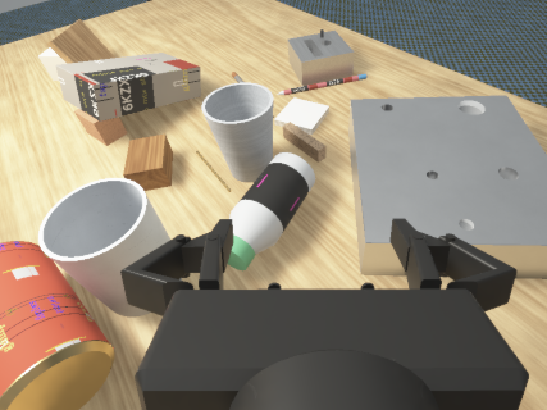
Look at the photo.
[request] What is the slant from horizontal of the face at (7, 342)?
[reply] 3 deg.
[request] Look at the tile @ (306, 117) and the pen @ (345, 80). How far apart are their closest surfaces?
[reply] 2.0 centimetres.
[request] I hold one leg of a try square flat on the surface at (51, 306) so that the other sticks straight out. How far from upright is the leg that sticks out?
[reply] 44 deg.
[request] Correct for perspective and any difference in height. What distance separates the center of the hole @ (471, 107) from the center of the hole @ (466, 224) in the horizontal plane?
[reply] 15.4 centimetres.
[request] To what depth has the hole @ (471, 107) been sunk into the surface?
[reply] 0.7 centimetres.
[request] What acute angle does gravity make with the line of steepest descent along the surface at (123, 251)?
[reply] 0 deg.
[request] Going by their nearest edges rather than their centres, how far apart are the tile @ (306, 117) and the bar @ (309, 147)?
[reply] 0.7 centimetres.
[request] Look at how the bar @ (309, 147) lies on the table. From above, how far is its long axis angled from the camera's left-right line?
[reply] 52 deg.
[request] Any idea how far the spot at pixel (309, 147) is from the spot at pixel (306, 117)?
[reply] 6.2 centimetres.
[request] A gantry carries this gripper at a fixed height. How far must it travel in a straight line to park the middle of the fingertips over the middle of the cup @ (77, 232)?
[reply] 14.9 centimetres.
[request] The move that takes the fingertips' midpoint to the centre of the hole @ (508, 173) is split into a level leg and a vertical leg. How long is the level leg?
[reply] 18.9 centimetres.
